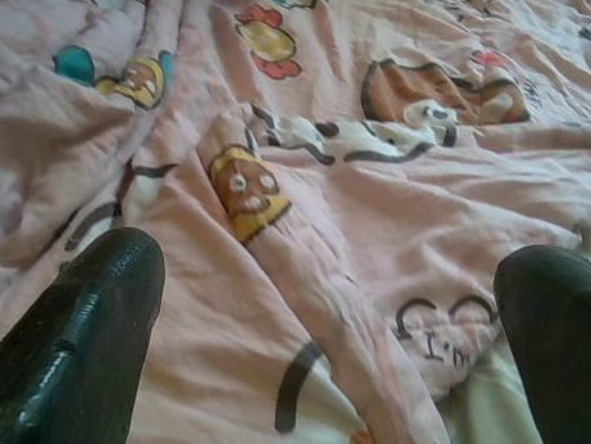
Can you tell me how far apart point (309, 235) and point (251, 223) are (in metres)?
0.04

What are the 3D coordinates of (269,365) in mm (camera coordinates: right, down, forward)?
(-13, 73, 262)

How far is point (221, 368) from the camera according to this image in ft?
0.85

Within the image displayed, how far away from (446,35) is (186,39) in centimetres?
34.7

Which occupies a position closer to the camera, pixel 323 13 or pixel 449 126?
pixel 449 126

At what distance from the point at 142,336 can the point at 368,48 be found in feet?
1.89

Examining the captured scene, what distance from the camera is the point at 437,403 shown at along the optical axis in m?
0.33

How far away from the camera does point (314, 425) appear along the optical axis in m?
0.25

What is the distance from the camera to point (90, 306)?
6.9 cm

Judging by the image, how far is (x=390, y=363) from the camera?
0.27m

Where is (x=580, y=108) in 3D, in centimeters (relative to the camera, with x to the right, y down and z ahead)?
(33.0, -13.2, 60.0)

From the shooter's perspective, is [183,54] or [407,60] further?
[407,60]

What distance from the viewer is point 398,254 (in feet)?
1.16

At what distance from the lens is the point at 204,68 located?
18.74 inches

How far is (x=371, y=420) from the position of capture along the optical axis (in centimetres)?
26.0

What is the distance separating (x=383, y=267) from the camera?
346mm

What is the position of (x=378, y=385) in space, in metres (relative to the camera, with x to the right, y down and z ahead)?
(0.043, 0.085, 0.264)

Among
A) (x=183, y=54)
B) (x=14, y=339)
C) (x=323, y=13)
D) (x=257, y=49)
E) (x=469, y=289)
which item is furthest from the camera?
(x=323, y=13)

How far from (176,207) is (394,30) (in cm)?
45.3

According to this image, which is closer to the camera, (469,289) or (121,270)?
(121,270)

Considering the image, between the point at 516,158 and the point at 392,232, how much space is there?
175 millimetres

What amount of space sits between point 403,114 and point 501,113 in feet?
0.36

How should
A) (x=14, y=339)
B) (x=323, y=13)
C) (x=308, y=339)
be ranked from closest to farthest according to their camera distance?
(x=14, y=339), (x=308, y=339), (x=323, y=13)
